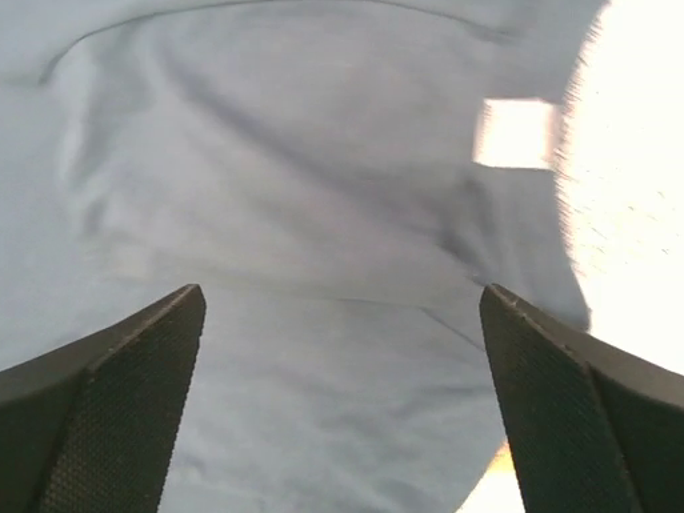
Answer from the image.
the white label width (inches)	1.2
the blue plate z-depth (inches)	No blue plate visible
